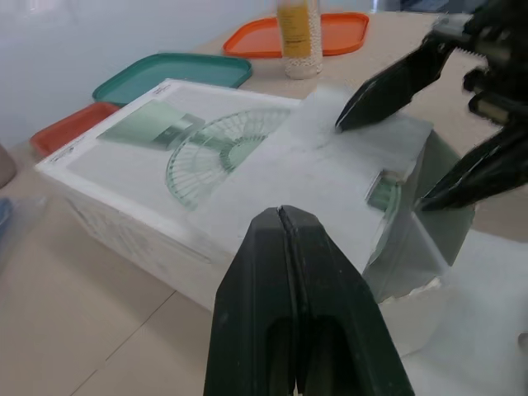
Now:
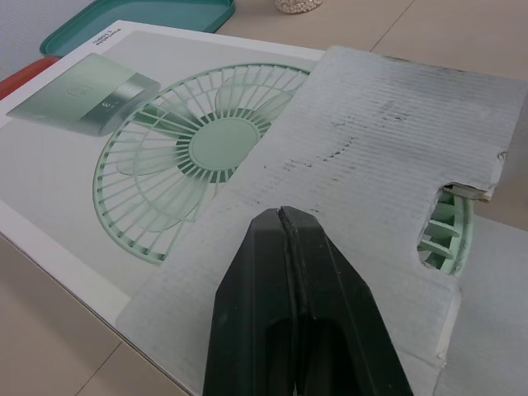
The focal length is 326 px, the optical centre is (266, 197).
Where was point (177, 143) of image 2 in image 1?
[220, 154]
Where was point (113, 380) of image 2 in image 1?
[157, 331]
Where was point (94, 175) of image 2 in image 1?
[166, 172]
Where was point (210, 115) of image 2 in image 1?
[241, 138]
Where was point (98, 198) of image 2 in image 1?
[171, 184]
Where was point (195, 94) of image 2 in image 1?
[230, 126]
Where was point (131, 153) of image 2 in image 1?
[190, 160]
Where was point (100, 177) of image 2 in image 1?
[170, 173]
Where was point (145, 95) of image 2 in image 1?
[195, 127]
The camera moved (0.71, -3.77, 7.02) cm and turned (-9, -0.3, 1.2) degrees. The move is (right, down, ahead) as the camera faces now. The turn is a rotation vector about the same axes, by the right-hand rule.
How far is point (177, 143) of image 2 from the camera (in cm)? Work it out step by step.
Match in image 1: (220, 154)
Lens distortion: small
With the camera's turn undone = (220, 154) rotated by (9, 0.3, -1.2) degrees = (219, 101)
Shift in x = 219 - 177 = 42 px
Pixels from centre = 219 - 266 = -47 px
Depth = (focal length * move right - pixels from centre * move ahead) / shift = (326 * 0.71 - (-47) * 7.02) / 42 = (231.46 - (-329.94)) / 42 = 561.4 / 42 = 13.4 cm
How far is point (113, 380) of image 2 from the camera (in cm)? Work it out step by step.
Match in image 1: (157, 331)
Lens distortion: small
With the camera's turn undone = (157, 331) rotated by (9, 0.3, -1.2) degrees = (166, 276)
Shift in y = 276 - 380 = -104 px
Pixels from centre = 276 - 197 = 79 px
Depth = (focal length * move down - pixels from centre * move ahead) / shift = (326 * (-3.77) - 79 * 7.02) / (-104) = (-1229.02 - 554.58) / (-104) = -1783.6 / (-104) = 17.1 cm
